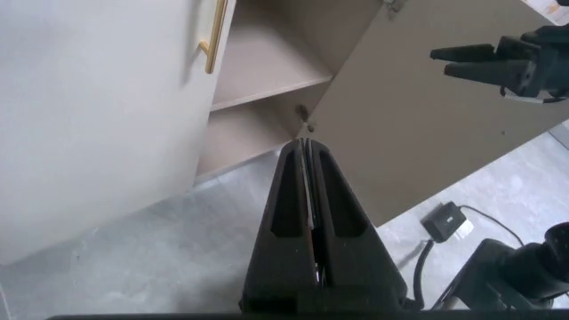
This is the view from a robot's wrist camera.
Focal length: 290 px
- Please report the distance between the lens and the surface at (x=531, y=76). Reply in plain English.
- Its depth is about 285 mm.
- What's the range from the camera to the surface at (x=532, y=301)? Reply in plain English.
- Estimated at 505 mm.
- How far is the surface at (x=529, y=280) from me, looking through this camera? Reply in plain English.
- Looks like 497 mm.
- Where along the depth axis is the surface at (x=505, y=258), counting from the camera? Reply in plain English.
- It's about 542 mm away.
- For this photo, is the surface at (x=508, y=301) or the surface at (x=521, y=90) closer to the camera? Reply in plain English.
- It's the surface at (x=521, y=90).
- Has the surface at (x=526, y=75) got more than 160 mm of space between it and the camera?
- yes
